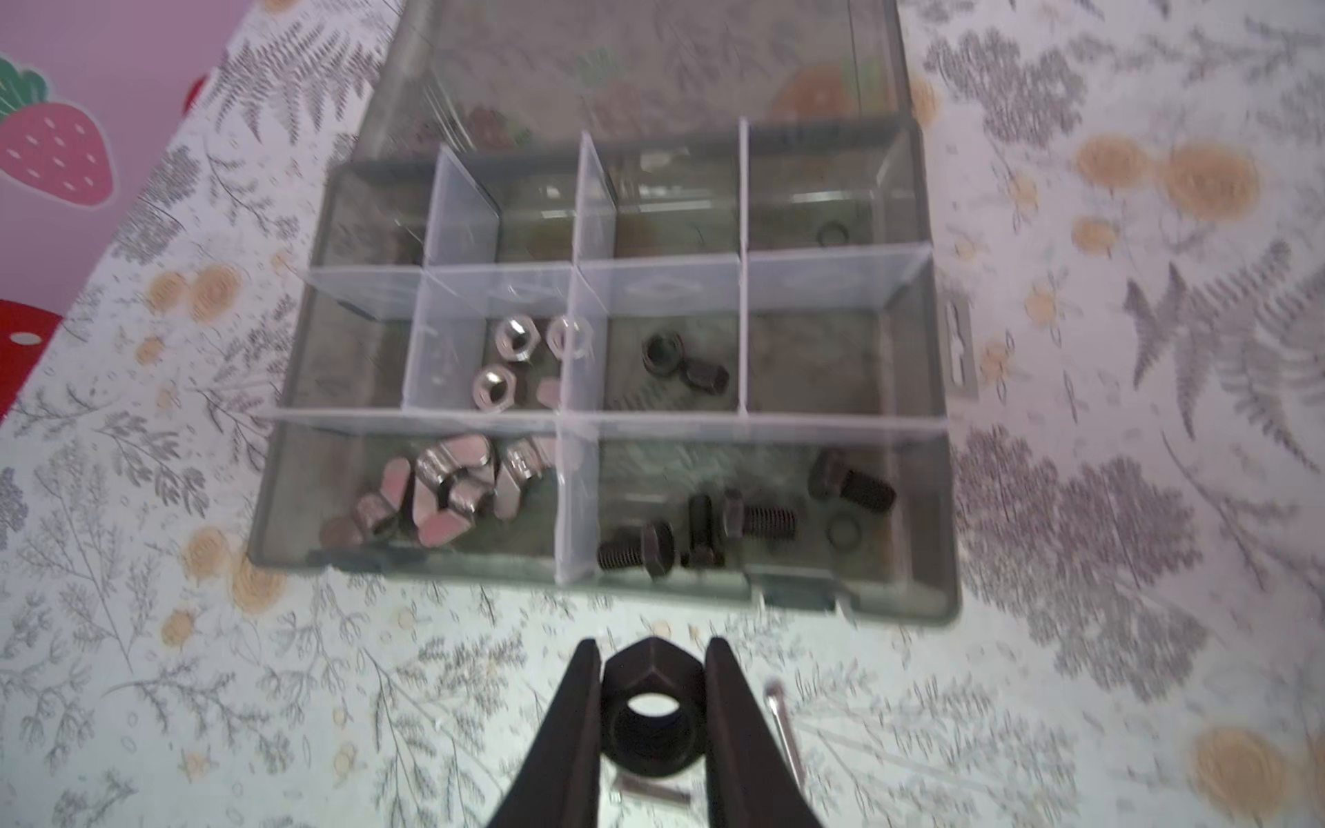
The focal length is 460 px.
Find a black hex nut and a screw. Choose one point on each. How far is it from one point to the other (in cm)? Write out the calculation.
Black hex nut: at (655, 746), depth ≈ 9.0 cm
Screw: at (747, 521), depth ≈ 20.8 cm
Gap in the image plane ≈ 4.4 cm
Depth gap = 20.8 - 9.0 = 11.8 cm
Total distance = sqrt(gap in the image plane^2 + depth gap^2) = sqrt(4.4^2 + 11.8^2) = 12.6 cm
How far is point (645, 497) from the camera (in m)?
0.235
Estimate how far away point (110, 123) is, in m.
0.326
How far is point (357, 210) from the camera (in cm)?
26.7
